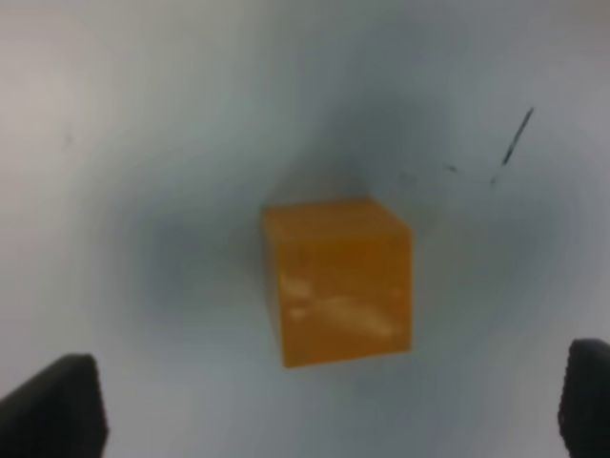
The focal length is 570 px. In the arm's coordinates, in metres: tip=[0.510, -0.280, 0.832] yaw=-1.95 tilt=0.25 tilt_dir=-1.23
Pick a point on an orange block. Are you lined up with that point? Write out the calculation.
Orange block: at (339, 257)
Going straight down, the gripper lands at: (289, 307)
Error right in the picture ≈ 0.014 m
Error up in the picture ≈ 0.013 m
Picture right, in the arm's axes = (cos(yaw), sin(yaw)) = (cos(-1.95), sin(-1.95)) = (-0.370, -0.929)
Picture up, in the arm's axes = (-sin(yaw), cos(yaw)) = (0.929, -0.370)
Move = error right · picture right + error up · picture up = 0.014 · (-0.370, -0.929) + 0.013 · (0.929, -0.370) = (0.007, -0.018) m
New position = tip + move = (0.510, -0.280) + (0.007, -0.018) = (0.517, -0.298) m
Length of the move = √(0.007² + (-0.018)²) = 0.019 m
Lined up (within 0.02 m)? 0.019 < 0.02, so yes
